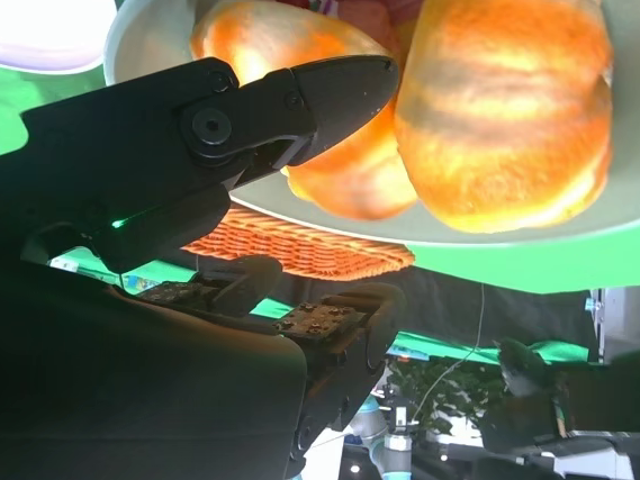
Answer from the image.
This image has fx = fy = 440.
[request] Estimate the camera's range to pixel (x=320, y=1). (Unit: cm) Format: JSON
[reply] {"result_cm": 16.3}
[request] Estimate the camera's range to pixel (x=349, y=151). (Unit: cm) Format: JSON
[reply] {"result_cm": 15.0}
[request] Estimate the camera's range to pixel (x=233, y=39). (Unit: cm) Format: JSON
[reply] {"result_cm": 13.0}
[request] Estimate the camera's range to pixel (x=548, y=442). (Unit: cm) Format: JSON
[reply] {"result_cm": 19.9}
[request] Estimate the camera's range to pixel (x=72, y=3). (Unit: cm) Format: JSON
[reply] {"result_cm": 22.8}
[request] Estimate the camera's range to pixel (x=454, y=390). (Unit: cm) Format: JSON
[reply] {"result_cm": 427.0}
